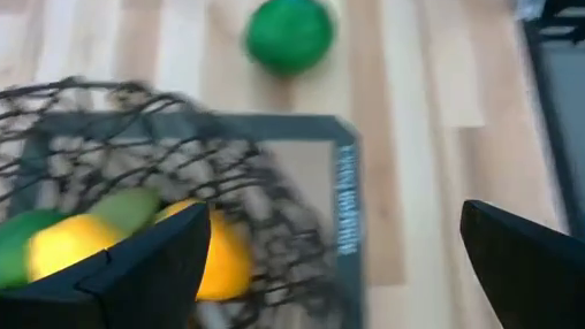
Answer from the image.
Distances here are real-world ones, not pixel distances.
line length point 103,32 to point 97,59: 1.2 in.
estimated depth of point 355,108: 13.5 in.
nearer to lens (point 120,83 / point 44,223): Point 44,223.
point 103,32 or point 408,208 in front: Point 408,208.
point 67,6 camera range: 14.7 in.
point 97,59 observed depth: 14.0 in.
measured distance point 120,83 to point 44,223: 5.8 in.
